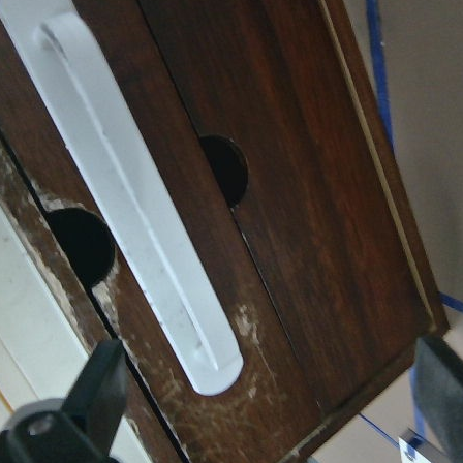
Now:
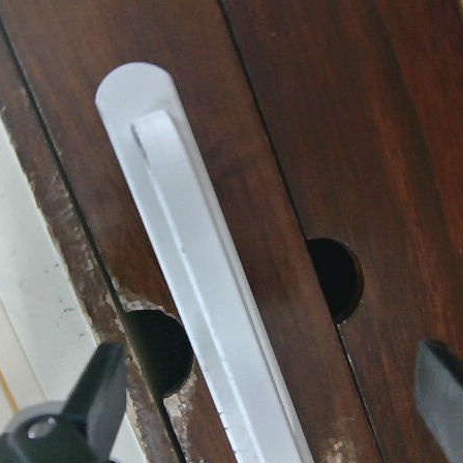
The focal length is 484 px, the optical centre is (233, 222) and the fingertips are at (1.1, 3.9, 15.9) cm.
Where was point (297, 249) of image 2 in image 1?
[192, 146]
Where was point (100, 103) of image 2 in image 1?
[2, 11]
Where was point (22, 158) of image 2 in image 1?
out of view
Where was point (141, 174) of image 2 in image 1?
[51, 76]
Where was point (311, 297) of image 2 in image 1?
[209, 186]
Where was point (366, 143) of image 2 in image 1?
[238, 53]
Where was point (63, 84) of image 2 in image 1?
out of view
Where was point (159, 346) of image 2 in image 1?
[83, 240]
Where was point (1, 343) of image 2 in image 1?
out of view
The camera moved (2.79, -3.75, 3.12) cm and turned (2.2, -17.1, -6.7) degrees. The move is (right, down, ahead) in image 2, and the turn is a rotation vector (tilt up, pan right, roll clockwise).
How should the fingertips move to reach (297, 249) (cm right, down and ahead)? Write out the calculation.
In image 1: (192, 146)
Lens distortion: small
Corrected for the turn = (192, 146) rotated by (-2.2, 17.1, 6.7) degrees = (346, 168)
Disparity in y = 168 − 249 = -81 px
Pixels from centre = 168 − 222 = -54 px
Depth = (focal length × move down − pixels from centre × move ahead) / disparity = (484 × (-3.75) − (-54) × 3.12) / (-81) = (-1815 − (-168.48)) / (-81) = -1646.52 / (-81) = 20.3 cm
Right of the camera = (x − centre x) × depth / focal length = (297 − 233) × 20.3 / 484 = 2.7 cm
Down from the camera = (y − centre y) × depth / focal length = (249 − 222) × 20.3 / 484 = 1.1 cm
From the fingertips = (right, down, depth) − fingertips = (2.7, 1.1, 20.3) − (1.1, 3.9, 15.9) = (1.6, -2.8, 4.4) cm
Between the fingers? no
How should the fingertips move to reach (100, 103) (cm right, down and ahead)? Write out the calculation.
In image 1: (2, 11)
Lens distortion: small
Corrected for the turn = (2, 11) rotated by (-2.2, 17.1, 6.7) degrees = (185, 34)
Disparity in x = 185 − 100 = 85 px
Pixels from centre = 185 − 233 = -48 px
Depth = (focal length × move right − pixels from centre × move ahead) / disparity = (484 × 2.79 − (-48) × 3.12) / 85 = (1350.36 − (-149.76)) / 85 = 1500.12 / 85 = 17.6 cm
Right of the camera = (x − centre x) × depth / focal length = (100 − 233) × 17.6 / 484 = -4.8 cm
Down from the camera = (y − centre y) × depth / focal length = (103 − 222) × 17.6 / 484 = -4.3 cm
From the fingertips = (right, down, depth) − fingertips = (-4.8, -4.3, 17.6) − (1.1, 3.9, 15.9) = (-5.9, -8.2, 1.7) cm
Between the fingers? no
